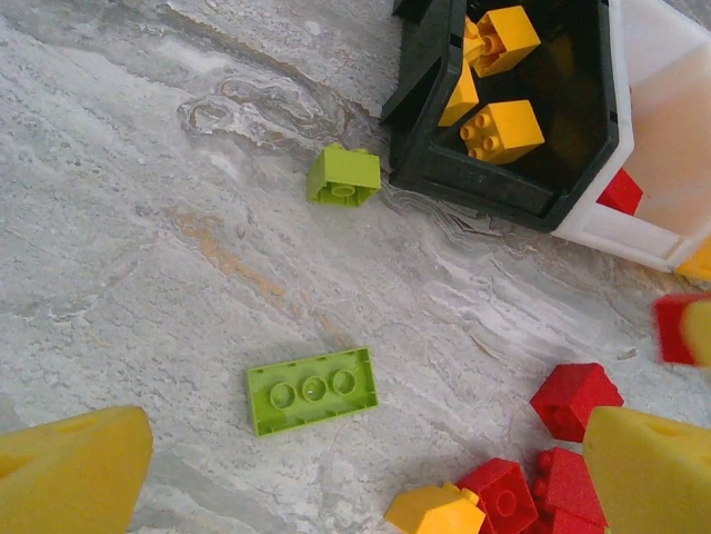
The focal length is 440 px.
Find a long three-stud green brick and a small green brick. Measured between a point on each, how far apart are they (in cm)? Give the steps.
Long three-stud green brick: at (312, 389), depth: about 21.9 cm
Small green brick: at (346, 177), depth: about 22.7 cm
Offset in the image plane: about 10.9 cm
Depth offset = 22.7 - 21.9 = 0.8 cm
Distance = sqrt(offset in the image plane^2 + depth offset^2) = sqrt(10.9^2 + 0.8^2) = 10.9 cm
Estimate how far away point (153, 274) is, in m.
0.21
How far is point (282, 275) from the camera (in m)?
0.23
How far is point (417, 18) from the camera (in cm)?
29.2
